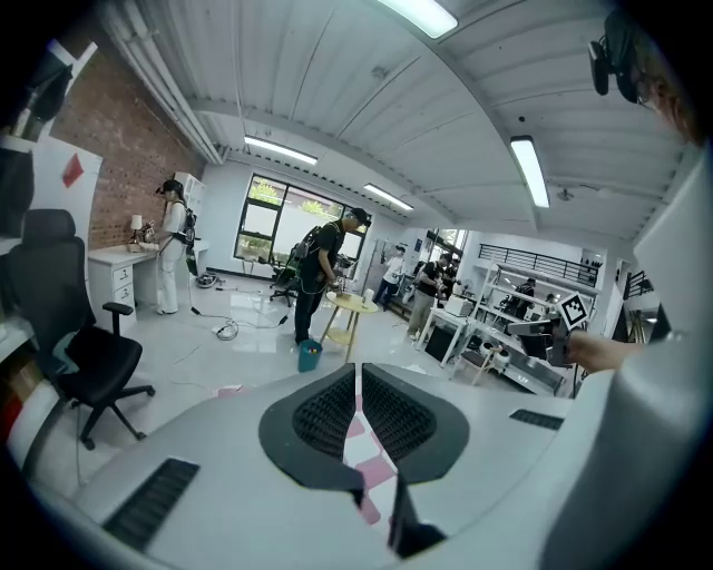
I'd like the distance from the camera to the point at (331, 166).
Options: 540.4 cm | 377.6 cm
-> 377.6 cm
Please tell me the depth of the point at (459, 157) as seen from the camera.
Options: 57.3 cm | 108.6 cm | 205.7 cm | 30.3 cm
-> 205.7 cm
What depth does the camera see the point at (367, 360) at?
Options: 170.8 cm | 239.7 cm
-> 239.7 cm
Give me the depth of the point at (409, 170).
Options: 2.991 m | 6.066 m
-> 2.991 m
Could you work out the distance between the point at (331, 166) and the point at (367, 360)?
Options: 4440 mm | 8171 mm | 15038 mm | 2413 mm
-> 4440 mm
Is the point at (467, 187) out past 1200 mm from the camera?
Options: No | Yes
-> Yes
